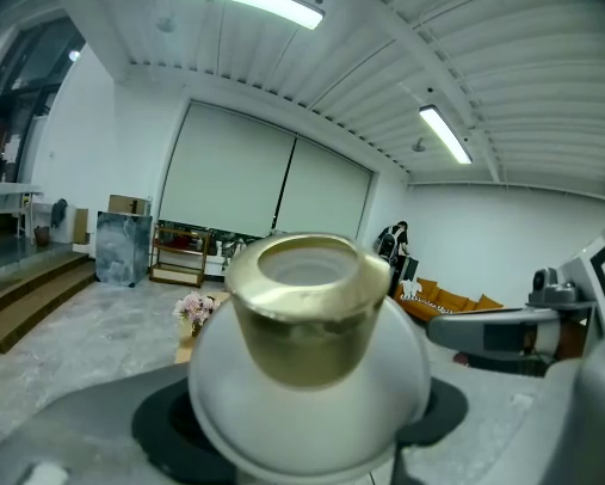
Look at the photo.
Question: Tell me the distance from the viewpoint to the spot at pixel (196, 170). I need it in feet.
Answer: 7.1

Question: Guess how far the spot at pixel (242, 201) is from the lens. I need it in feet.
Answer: 8.1

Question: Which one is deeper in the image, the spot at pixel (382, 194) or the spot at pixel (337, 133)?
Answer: spot at pixel (382, 194)

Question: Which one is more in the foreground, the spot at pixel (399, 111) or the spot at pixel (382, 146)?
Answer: spot at pixel (399, 111)

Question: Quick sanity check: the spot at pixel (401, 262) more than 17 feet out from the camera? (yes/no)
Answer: No

